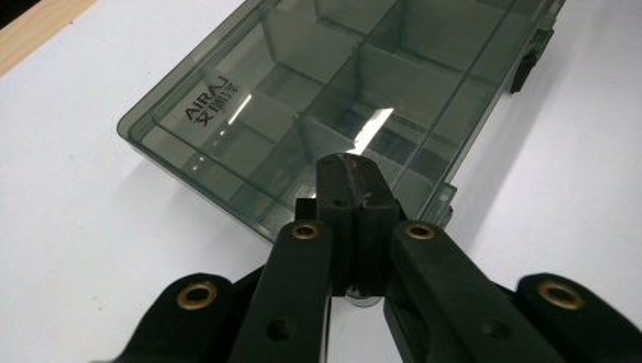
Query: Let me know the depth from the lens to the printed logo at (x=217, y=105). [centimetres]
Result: approximately 15.1 centimetres
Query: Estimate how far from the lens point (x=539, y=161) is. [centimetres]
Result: approximately 16.5 centimetres
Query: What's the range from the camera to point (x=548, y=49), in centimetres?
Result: approximately 19.5 centimetres
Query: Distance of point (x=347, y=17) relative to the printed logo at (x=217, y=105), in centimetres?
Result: approximately 11.6 centimetres
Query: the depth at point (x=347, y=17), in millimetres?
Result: approximately 214 millimetres
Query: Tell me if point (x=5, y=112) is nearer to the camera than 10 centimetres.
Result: no
